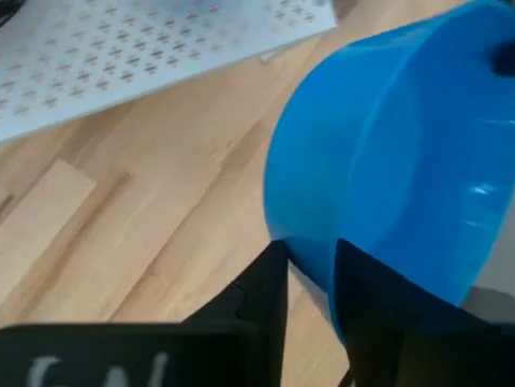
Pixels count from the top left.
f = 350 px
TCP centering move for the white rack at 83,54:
Left: 135 millimetres; up: 66 millimetres
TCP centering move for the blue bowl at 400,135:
Right: 42 millimetres; up: 29 millimetres
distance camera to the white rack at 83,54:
216 millimetres
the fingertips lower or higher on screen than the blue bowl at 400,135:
Lower
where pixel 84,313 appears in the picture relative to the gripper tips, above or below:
Below
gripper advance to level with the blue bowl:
54 millimetres
